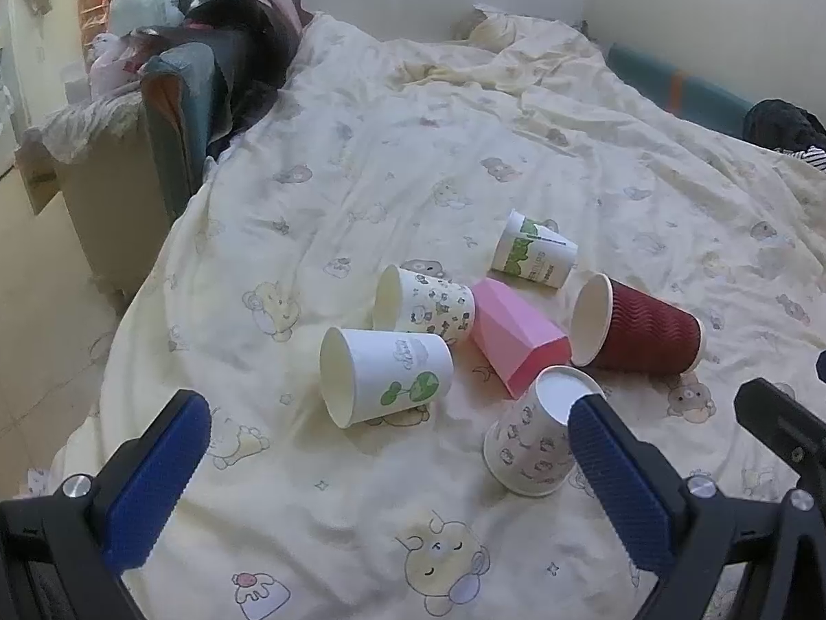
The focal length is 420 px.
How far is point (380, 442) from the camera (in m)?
0.28
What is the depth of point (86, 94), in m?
0.72
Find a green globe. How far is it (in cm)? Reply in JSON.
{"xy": [424, 387], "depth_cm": 28.4}
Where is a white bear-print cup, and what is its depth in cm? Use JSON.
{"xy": [536, 432], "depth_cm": 23.1}
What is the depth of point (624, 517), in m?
0.07
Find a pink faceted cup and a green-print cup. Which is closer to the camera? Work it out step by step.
Pink faceted cup: pixel (515, 336), depth ~ 31.1 cm
Green-print cup: pixel (533, 249), depth ~ 41.5 cm
Depths: 31.1 < 41.5
Closer to the camera: pink faceted cup
